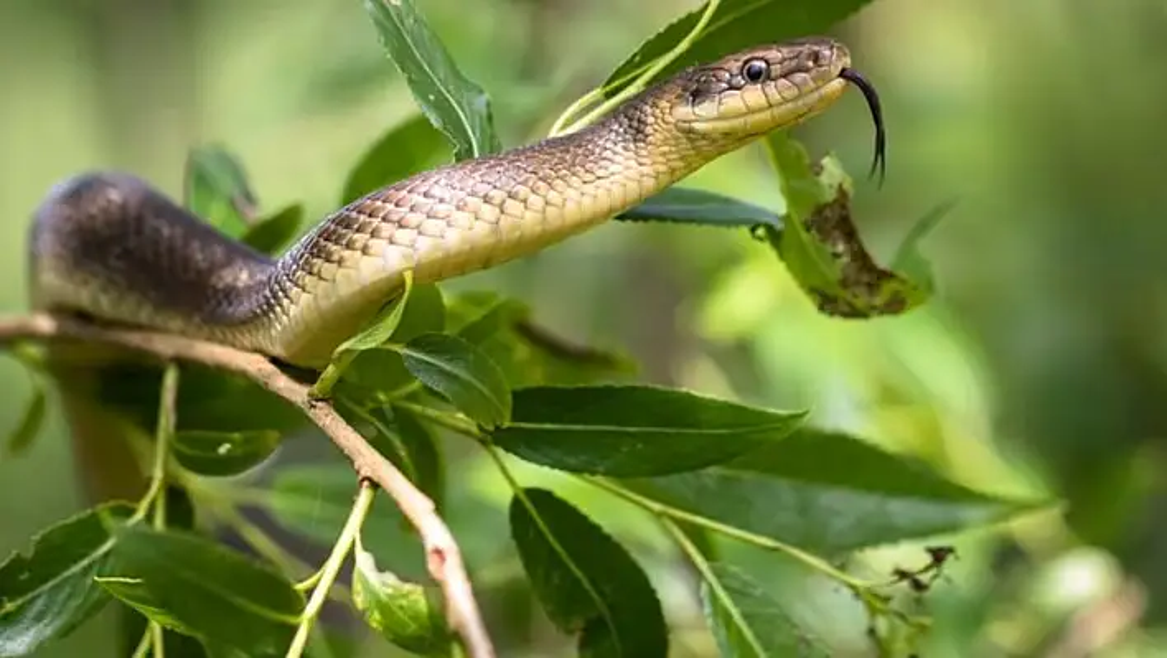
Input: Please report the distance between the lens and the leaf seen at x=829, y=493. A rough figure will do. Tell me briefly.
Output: I'd estimate 431 millimetres.
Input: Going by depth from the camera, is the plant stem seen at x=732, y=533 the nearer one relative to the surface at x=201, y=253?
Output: yes
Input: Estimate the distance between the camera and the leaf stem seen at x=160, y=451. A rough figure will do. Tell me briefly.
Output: I'd say 400 millimetres.
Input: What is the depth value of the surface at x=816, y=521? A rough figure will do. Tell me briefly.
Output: Somewhere near 427 millimetres.
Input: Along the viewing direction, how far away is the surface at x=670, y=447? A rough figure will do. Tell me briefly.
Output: Looks like 380 millimetres.
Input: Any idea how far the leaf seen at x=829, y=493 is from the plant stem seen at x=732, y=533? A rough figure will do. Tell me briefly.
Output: Around 36 millimetres, point to point.
